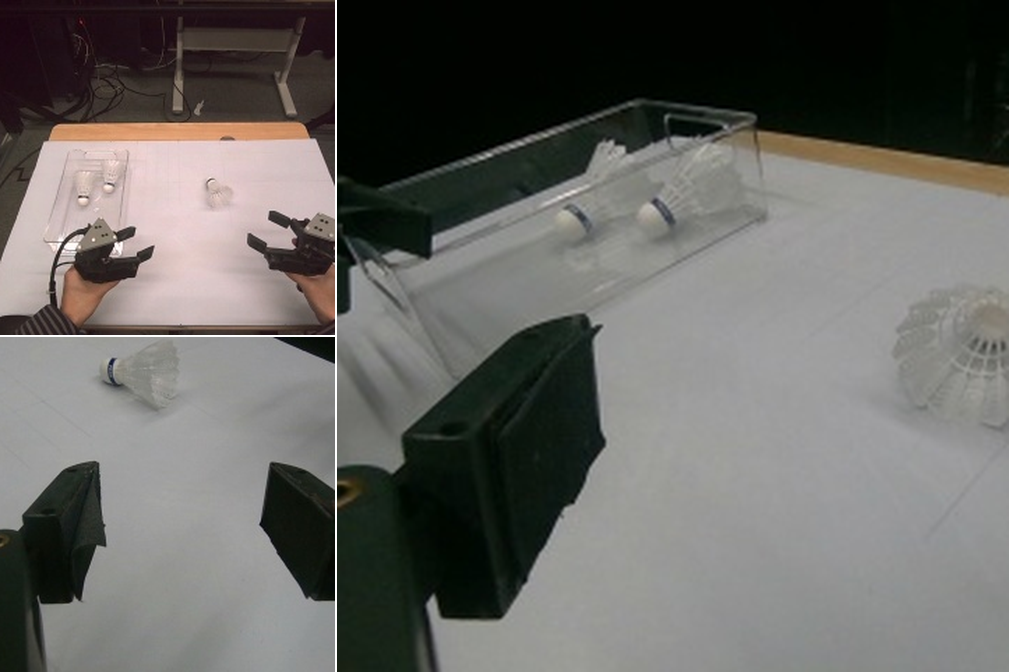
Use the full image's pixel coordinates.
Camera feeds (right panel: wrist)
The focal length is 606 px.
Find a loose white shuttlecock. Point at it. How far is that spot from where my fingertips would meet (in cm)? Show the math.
Where the fingertips would meet: pixel (813, 356), depth ≈ 11.0 cm
Loose white shuttlecock: pixel (969, 353), depth ≈ 26.8 cm
Ahead = object depth - fingertip depth = 26.8 - 11.0 = 15.8 cm
Right of the fingertips ≈ 8.2 cm
Down from the fingertips ≈ 0.4 cm
Total distance = √(ahead² + right² + down²) = √(15.8² + 8.2² + 0.4²) = 17.8 cm
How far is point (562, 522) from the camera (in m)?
0.247
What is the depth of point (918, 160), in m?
0.551
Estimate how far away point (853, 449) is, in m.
0.258
